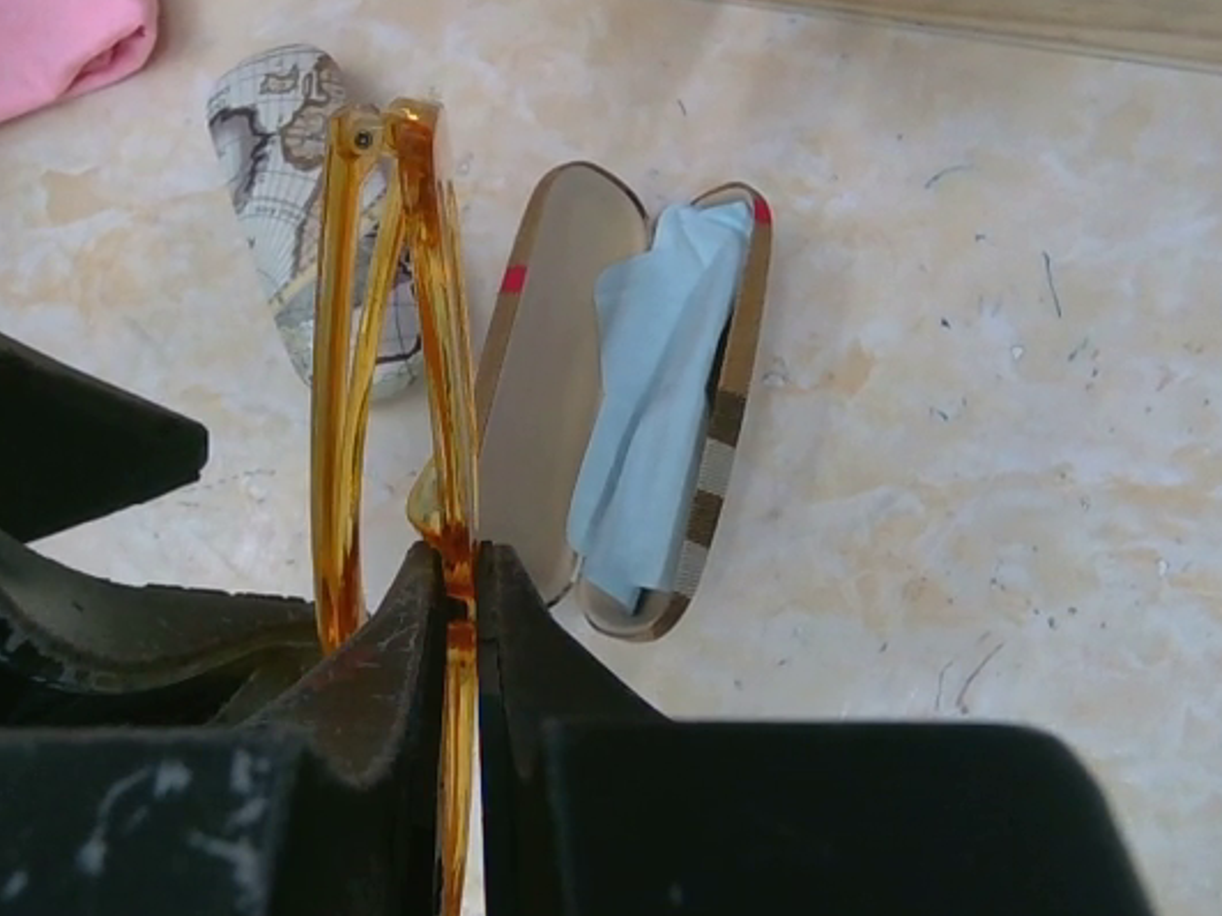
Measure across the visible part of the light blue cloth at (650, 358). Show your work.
Actual size: about 13.7 cm
Edge pixels: (600, 585), (685, 208)
Apparent size = sqrt((685 - 600)^2 + (585 - 208)^2) = 386 px
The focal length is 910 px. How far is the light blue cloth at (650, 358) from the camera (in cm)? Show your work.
Depth = focal length * actual size / apparent size = 910 * 13.7 / 386 = 32.3 cm
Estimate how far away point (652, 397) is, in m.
0.308
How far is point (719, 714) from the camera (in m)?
0.313
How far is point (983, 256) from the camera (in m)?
0.326
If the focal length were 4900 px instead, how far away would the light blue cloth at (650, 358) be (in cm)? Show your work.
Depth = focal length * actual size / apparent size = 4900 * 13.7 / 386 = 173.9 cm
